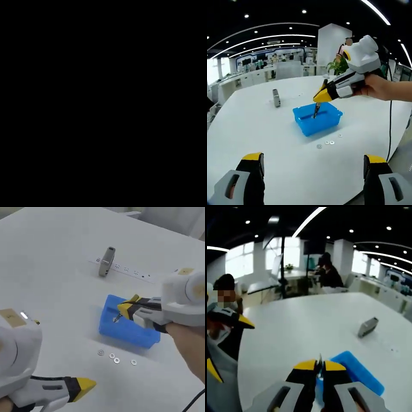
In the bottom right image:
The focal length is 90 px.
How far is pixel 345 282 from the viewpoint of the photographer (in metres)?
1.93

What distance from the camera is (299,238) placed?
3034mm

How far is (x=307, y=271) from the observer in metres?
1.59

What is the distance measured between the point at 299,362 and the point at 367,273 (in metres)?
5.65

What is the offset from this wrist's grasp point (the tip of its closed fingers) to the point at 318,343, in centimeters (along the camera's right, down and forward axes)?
(1.5, 5.5, 19.5)

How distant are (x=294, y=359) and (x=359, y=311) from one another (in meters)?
0.49

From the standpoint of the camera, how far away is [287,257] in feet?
10.96

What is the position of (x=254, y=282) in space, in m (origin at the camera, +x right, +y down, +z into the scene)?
(-2.498, -1.235, 3.397)

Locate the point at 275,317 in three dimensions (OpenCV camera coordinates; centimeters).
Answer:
(-18.3, 4.0, 46.4)

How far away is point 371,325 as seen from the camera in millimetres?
307

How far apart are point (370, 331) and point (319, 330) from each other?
240mm

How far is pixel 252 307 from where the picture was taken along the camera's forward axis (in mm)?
568

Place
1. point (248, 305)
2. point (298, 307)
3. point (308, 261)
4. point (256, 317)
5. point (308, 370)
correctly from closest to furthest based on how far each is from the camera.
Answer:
1. point (308, 370)
2. point (256, 317)
3. point (298, 307)
4. point (308, 261)
5. point (248, 305)

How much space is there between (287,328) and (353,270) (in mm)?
4718

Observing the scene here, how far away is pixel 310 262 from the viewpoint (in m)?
1.50

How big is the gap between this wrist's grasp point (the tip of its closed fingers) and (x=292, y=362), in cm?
17.0

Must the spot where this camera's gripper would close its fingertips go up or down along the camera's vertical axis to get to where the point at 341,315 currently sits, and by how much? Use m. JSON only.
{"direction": "up", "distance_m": 0.034}

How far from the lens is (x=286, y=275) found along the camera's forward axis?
2.07 meters

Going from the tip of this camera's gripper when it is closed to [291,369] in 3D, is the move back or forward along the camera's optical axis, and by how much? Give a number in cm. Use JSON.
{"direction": "forward", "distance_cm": 10.0}

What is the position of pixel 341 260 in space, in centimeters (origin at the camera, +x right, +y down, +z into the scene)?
(110.8, -183.7, 282.9)

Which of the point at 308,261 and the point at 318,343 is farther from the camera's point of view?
the point at 308,261

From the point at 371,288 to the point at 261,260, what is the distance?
4482 mm

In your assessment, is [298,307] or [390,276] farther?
[390,276]

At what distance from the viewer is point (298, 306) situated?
0.57 meters

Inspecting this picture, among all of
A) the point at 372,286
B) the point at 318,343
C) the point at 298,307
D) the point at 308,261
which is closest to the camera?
the point at 318,343

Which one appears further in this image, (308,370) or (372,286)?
(372,286)

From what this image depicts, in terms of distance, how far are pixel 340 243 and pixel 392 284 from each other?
302.3cm
